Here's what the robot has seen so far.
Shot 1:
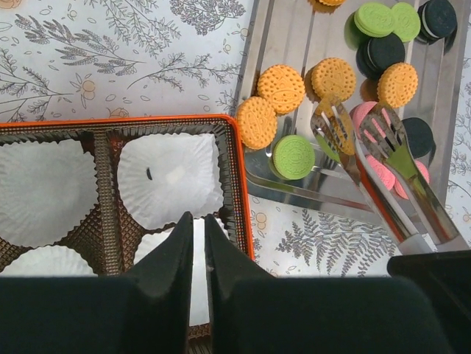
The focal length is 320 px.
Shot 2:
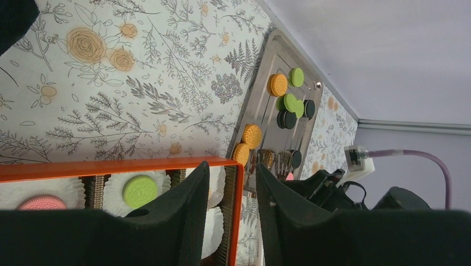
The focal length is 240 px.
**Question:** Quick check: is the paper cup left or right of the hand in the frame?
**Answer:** Left.

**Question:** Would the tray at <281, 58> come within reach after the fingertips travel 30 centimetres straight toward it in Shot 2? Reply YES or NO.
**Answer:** NO.

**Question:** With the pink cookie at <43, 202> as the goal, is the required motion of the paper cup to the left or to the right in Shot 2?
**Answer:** Left.

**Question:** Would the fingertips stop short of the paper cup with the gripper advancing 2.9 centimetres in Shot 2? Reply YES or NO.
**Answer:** YES.

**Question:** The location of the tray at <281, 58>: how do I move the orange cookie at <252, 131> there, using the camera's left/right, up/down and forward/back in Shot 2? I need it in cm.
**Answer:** Right 6.8 centimetres, up 16.1 centimetres, forward 5.2 centimetres.

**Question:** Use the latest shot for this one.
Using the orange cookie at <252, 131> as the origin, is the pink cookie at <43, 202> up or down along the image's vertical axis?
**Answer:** Down.

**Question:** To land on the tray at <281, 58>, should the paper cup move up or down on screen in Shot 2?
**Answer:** Up.

